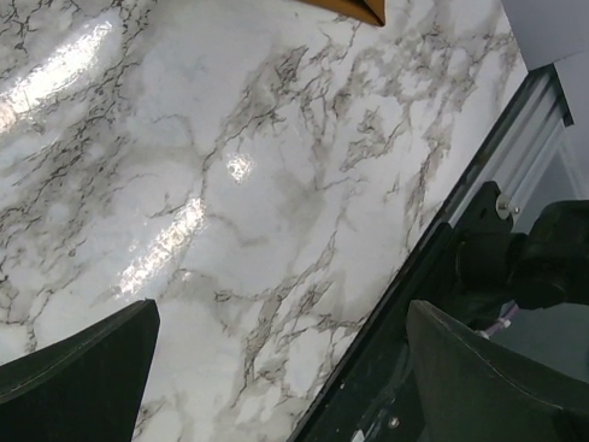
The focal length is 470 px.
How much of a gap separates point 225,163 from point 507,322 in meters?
0.395

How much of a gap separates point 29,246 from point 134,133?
3.53 inches

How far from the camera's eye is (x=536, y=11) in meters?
0.581

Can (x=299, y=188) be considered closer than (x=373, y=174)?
Yes

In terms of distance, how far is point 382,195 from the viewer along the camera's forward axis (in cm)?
42.9

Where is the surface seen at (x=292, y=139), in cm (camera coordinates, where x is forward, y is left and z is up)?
(36.7, 0.2, 6.2)

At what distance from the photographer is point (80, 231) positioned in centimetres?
27.2

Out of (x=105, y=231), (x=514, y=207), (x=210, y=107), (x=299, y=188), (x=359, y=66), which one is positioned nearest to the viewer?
(x=105, y=231)

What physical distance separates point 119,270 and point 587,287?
0.353 meters

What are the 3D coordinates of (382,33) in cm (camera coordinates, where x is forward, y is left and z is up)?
(43.2, -7.9, 16.8)

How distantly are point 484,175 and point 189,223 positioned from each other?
361 millimetres

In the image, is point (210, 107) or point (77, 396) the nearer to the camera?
point (77, 396)

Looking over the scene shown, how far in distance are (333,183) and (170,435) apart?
0.736ft

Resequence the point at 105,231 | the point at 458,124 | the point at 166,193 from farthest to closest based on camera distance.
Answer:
the point at 458,124, the point at 166,193, the point at 105,231

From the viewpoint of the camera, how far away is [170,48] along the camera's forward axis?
310mm

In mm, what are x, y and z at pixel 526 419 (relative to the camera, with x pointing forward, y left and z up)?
(70, -36, -31)

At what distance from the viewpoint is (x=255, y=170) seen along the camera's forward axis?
34.7 centimetres

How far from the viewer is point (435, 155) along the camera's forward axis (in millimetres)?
477

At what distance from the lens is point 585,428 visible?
55 millimetres

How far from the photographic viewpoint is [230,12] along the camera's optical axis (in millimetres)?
337

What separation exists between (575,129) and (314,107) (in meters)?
0.465

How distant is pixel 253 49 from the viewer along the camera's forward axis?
348 millimetres

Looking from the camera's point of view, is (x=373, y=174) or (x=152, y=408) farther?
(x=373, y=174)
